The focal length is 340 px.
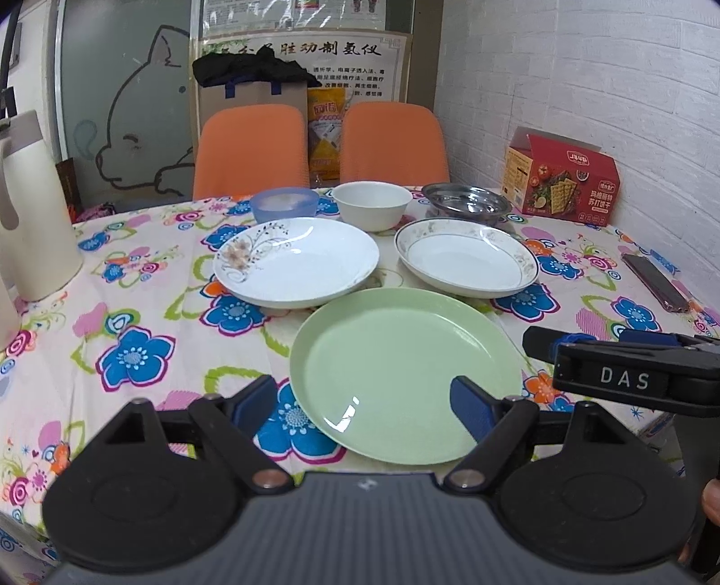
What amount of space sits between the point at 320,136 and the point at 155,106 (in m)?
0.816

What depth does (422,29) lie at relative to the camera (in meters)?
1.127

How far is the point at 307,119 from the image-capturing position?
1.213 m

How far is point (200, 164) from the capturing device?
87.5 centimetres

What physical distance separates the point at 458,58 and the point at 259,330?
135.4 centimetres

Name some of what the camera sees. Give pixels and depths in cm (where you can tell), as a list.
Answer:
- cream jug (32, 212)
- steel bowl (466, 200): 52.8 cm
- light green plate (405, 374): 26.3 cm
- white bowl (372, 203)
- blue bowl (284, 205)

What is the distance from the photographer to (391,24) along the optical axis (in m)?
1.091

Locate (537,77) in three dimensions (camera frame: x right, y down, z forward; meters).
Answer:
(0.468, -0.629, 0.709)

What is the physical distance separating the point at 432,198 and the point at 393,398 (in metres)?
0.357

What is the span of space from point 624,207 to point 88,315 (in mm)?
938

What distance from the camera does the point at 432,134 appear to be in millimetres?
1035

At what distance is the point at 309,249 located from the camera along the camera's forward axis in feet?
1.364

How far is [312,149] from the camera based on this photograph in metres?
1.250

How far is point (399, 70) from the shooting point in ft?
4.088

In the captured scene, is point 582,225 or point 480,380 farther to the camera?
point 582,225

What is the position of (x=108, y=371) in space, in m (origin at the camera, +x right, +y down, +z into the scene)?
(-0.239, 0.065, 0.229)

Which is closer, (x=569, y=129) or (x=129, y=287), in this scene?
(x=129, y=287)

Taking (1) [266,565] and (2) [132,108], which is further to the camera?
(2) [132,108]
